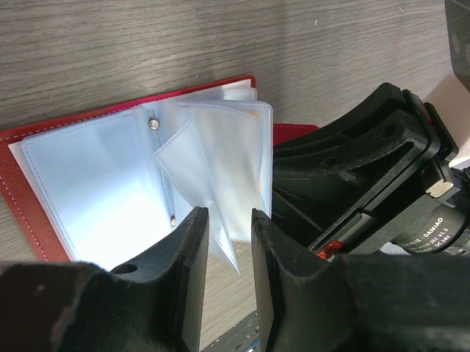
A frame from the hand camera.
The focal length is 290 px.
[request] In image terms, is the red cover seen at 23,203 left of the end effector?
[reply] Yes
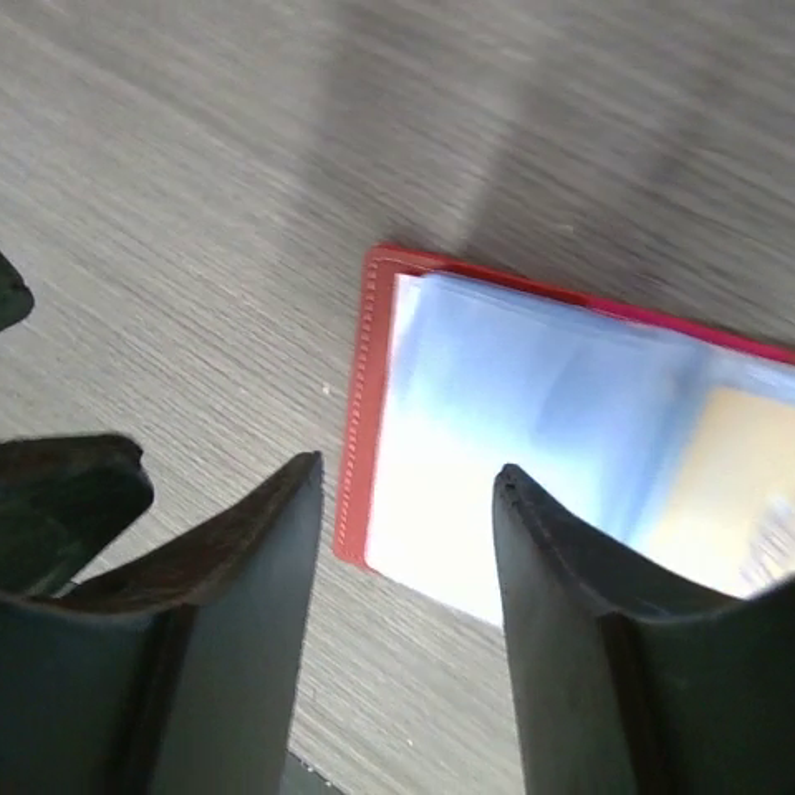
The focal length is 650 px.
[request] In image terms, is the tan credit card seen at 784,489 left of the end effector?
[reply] No
